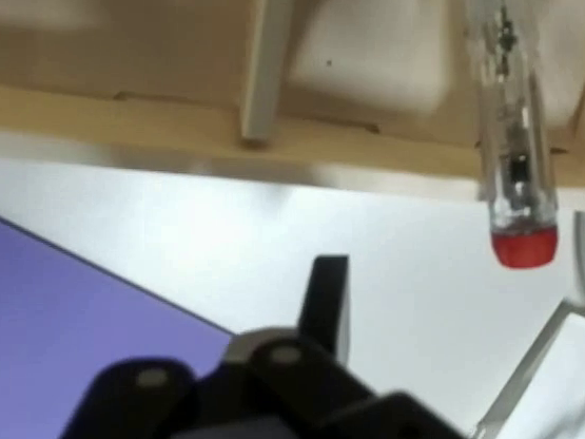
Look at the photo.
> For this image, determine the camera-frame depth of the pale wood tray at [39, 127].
About 6.4 inches
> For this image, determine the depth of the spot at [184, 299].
About 8.2 inches
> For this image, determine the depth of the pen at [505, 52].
About 6.0 inches
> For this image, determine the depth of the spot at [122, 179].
About 7.5 inches
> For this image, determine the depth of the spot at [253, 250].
About 8.0 inches
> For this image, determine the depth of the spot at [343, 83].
About 7.3 inches
